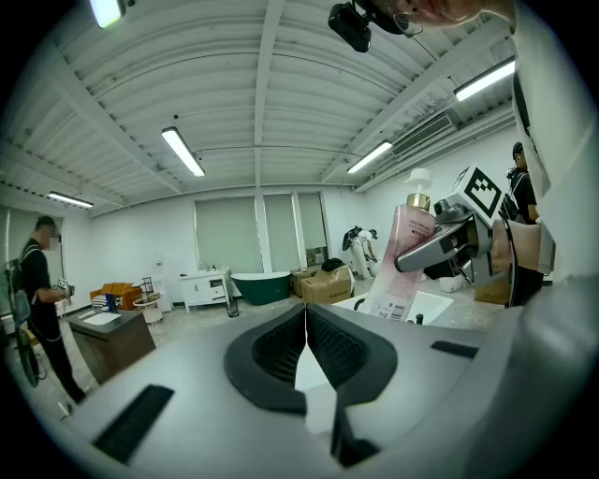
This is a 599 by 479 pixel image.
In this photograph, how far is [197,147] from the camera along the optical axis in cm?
164.8

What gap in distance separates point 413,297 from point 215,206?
12.269 ft

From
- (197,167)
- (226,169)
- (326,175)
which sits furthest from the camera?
(326,175)

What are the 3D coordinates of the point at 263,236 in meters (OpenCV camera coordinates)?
(-0.895, -0.044, 3.334)

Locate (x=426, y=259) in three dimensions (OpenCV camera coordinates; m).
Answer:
(0.146, 0.025, 0.131)

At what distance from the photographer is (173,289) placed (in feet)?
8.23

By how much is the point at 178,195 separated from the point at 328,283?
12.610 ft

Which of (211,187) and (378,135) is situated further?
(211,187)

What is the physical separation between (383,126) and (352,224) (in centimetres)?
275.9

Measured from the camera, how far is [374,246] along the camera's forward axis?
3.90m

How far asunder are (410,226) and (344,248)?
3.27m

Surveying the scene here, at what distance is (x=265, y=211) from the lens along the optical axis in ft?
11.18

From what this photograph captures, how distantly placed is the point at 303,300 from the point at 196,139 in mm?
3229

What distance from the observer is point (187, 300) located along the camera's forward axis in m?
2.27

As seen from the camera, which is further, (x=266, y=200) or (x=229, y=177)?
(x=266, y=200)

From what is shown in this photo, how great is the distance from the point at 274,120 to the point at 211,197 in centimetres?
239.0

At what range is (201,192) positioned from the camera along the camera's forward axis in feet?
9.45

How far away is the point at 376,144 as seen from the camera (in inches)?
85.84

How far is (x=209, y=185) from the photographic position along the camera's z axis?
2770 mm

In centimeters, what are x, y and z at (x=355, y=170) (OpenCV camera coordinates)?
(114.3, -141.4, 268.4)

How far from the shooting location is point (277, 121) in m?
1.54

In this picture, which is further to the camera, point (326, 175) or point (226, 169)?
point (326, 175)

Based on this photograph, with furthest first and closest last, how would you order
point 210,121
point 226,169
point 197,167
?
point 226,169, point 197,167, point 210,121
